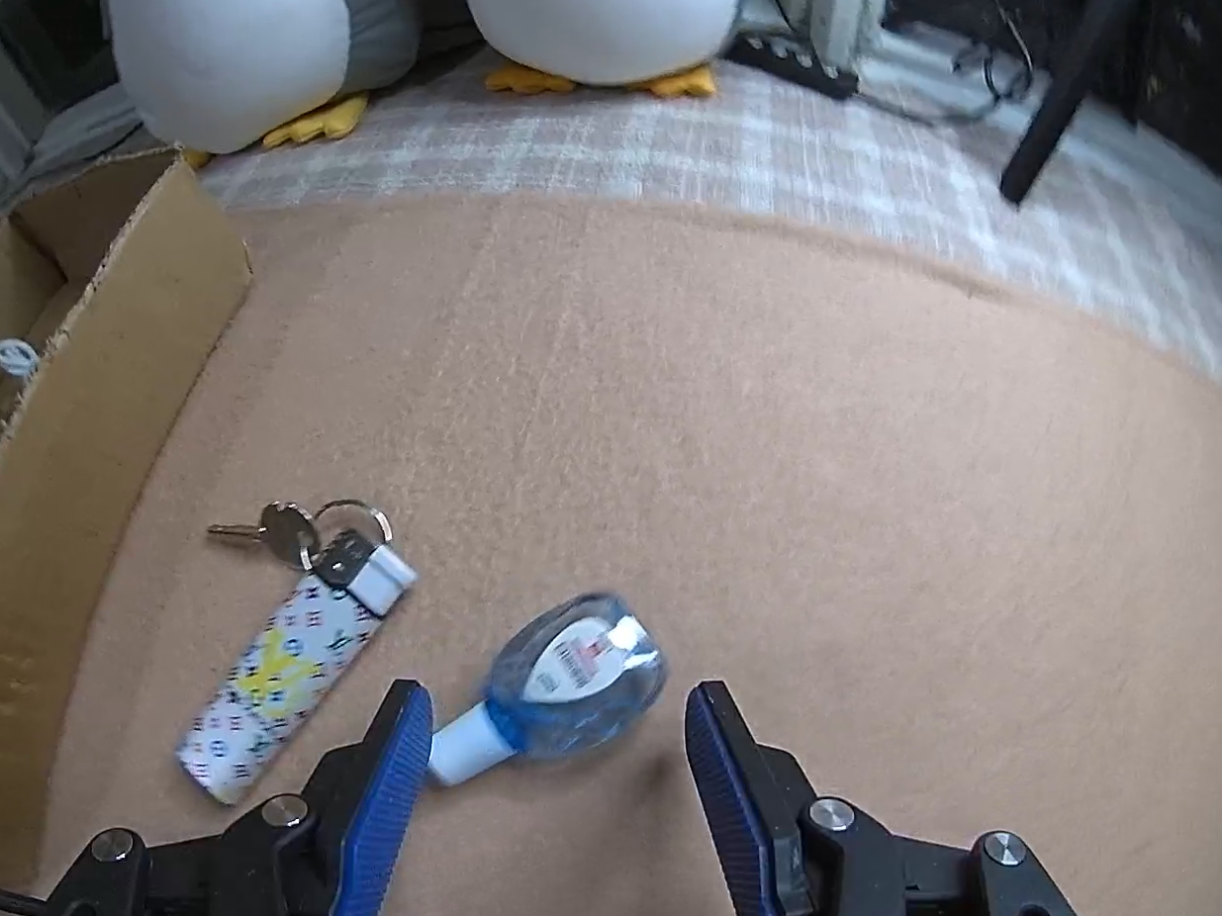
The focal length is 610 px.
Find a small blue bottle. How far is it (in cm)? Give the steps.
Pixel: (583, 669)
Opposite edges: (501, 650), (574, 753)
Span in the image = √((574 − 501)² + (753 − 650)²) = 126 px
Real span ≈ 2.6 cm
Distance = focal length × real span / span in the image = 610 × 2.6 / 126 = 12.6 cm
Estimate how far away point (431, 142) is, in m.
0.221
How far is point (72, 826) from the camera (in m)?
0.138
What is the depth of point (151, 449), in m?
0.171
